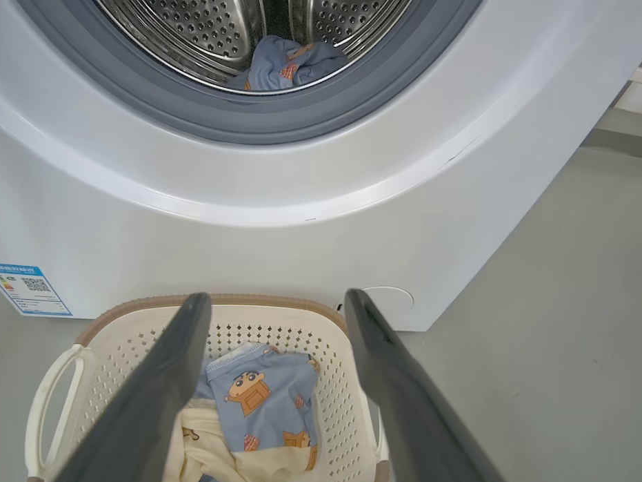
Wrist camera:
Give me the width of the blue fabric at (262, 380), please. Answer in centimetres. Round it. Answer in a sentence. To grasp the blue fabric at (262, 380), the gripper must open about 11 centimetres.
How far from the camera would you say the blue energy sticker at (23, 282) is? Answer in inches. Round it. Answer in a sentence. Seen from the camera, the blue energy sticker at (23, 282) lies at a depth of 15 inches.
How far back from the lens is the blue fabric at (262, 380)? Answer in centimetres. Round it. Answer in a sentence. In camera coordinates, the blue fabric at (262, 380) has a depth of 40 centimetres.
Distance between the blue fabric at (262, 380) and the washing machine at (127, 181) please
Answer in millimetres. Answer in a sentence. The estimated distance from the washing machine at (127, 181) to the blue fabric at (262, 380) is 262 millimetres.
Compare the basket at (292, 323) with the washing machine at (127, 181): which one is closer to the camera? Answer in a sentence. When the basket at (292, 323) and the washing machine at (127, 181) are compared by distance to the camera, the closer is the washing machine.
